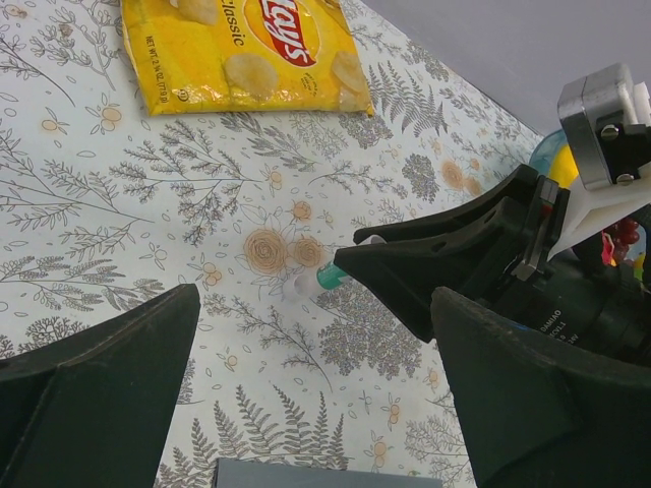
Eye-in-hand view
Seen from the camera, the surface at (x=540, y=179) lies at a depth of 0.20m.
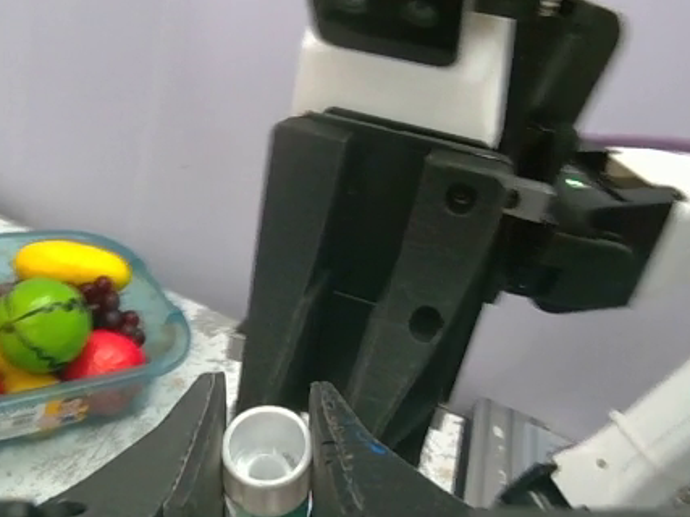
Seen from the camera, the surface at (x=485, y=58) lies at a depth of 0.18m.
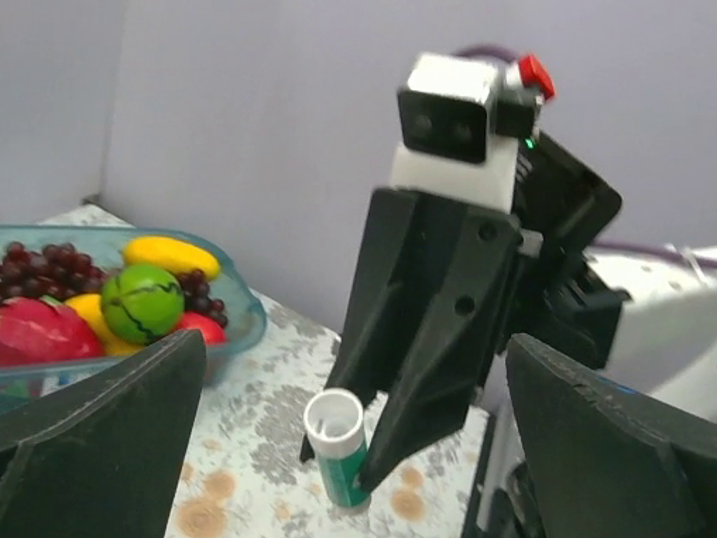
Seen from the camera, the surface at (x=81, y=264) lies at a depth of 0.63m.
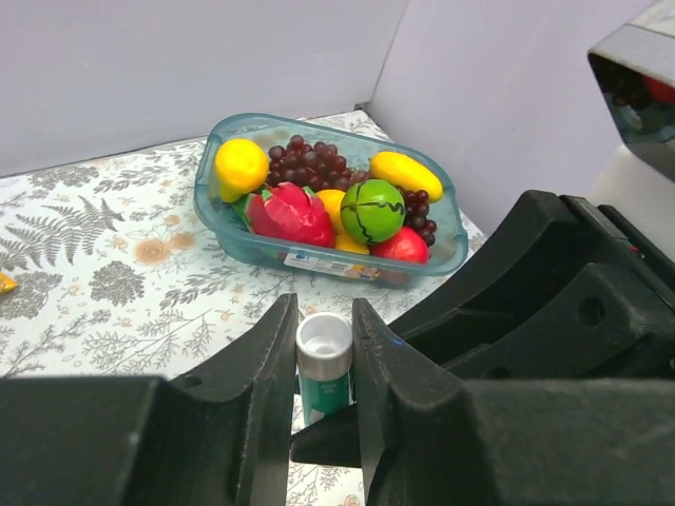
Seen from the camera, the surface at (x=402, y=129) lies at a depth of 0.84m.
